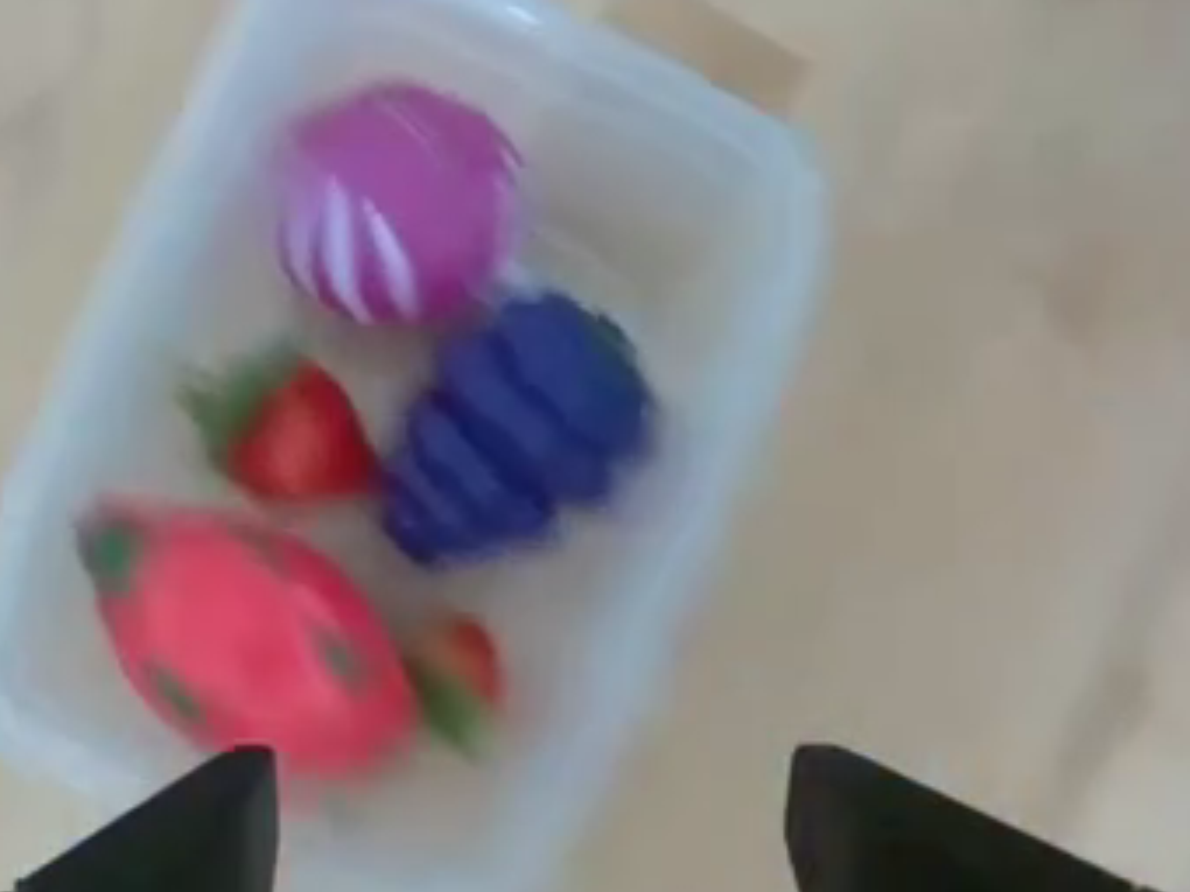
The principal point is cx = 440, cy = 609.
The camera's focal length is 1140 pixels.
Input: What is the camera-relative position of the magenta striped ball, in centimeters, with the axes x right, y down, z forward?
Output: (-0.7, -8.4, 21.6)
